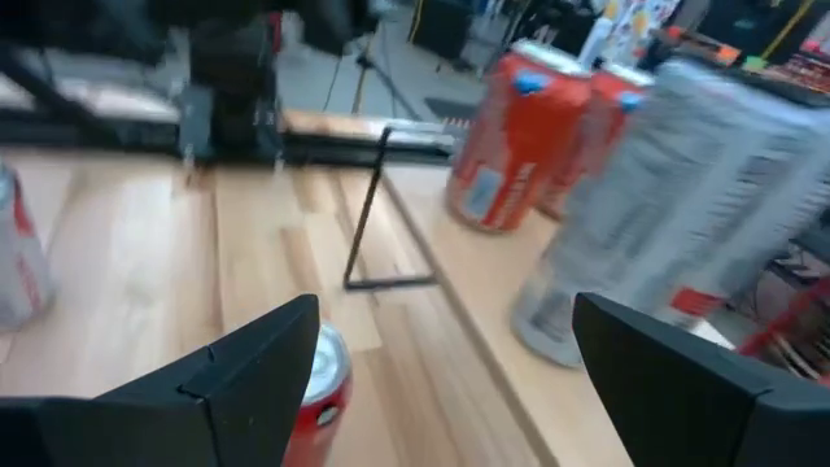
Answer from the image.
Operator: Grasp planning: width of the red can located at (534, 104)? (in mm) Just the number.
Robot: 65
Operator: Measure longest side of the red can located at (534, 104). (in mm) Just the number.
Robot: 133
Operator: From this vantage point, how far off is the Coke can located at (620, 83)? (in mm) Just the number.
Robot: 313
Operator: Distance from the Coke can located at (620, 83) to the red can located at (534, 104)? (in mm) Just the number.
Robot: 102
